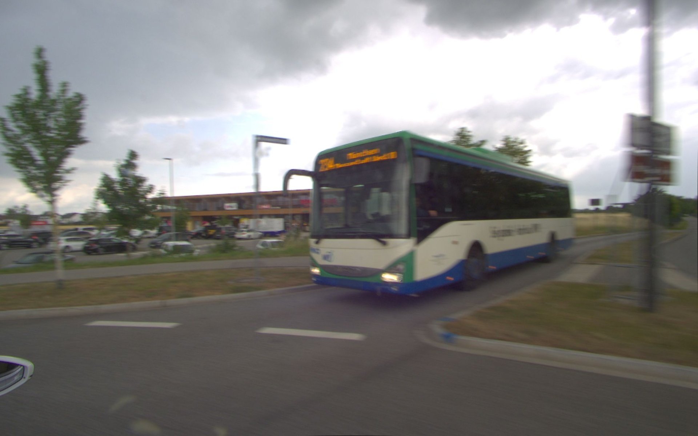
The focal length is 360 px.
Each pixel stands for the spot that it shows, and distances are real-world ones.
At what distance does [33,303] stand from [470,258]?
8819mm

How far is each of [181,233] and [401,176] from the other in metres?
33.2

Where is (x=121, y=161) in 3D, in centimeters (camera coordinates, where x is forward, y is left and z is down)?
(1685, 1073, -286)

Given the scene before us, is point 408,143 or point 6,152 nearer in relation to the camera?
point 408,143

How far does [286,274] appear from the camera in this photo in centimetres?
1060

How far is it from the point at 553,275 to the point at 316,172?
6746 millimetres

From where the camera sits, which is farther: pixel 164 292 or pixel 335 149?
pixel 164 292

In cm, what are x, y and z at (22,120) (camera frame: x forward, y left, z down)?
(789, 722, -222)

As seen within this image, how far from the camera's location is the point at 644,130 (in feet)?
18.5

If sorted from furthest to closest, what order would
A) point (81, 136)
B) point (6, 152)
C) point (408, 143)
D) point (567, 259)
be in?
point (567, 259), point (81, 136), point (6, 152), point (408, 143)

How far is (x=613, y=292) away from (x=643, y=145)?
2453 millimetres

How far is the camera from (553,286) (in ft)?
24.3

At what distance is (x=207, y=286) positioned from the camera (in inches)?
336

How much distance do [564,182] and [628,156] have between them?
29.2 ft

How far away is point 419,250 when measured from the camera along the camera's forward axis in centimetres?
603

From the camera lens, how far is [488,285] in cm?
840

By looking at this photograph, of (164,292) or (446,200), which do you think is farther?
(164,292)

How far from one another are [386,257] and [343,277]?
1092 mm

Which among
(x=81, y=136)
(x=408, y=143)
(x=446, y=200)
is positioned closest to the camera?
(x=408, y=143)

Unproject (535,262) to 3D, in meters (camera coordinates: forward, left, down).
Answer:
(12.37, -6.44, 1.26)

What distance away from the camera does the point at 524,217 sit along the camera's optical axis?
9725 millimetres

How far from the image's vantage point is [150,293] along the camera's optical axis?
298 inches

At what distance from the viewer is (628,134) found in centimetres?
545
